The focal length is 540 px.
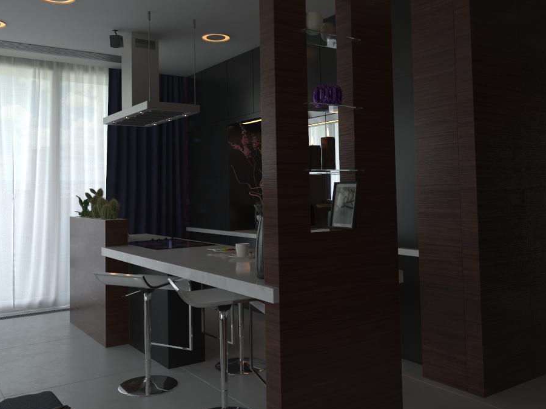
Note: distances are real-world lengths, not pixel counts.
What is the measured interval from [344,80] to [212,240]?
11.8 feet

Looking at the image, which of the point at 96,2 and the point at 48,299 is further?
the point at 48,299

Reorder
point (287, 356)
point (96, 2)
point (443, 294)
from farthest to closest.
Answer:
1. point (96, 2)
2. point (443, 294)
3. point (287, 356)

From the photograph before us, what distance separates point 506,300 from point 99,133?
436cm

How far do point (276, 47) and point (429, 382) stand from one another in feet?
7.36

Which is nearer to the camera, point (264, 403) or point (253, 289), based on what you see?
point (253, 289)

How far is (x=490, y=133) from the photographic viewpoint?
3125mm

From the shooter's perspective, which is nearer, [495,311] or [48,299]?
[495,311]

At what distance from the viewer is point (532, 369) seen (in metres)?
3.36

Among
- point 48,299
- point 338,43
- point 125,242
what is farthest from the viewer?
point 48,299

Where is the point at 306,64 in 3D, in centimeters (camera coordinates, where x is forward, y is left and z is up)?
(233, -15, 62)

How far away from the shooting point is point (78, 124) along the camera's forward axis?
18.5 ft

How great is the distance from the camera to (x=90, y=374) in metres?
3.52

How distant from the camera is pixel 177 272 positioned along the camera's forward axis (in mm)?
2984

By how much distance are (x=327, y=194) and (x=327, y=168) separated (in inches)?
113

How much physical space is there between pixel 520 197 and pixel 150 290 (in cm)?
231

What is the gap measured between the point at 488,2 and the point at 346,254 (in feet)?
5.97

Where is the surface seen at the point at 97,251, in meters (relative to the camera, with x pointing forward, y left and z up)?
(4.25, 1.39, -0.37)

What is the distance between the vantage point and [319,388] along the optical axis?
7.82 feet

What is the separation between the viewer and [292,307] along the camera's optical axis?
2298 millimetres

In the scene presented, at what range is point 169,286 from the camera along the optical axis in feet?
11.3

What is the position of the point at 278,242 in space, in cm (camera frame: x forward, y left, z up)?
(225, -2, -16)

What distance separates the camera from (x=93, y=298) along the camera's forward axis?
14.3 ft
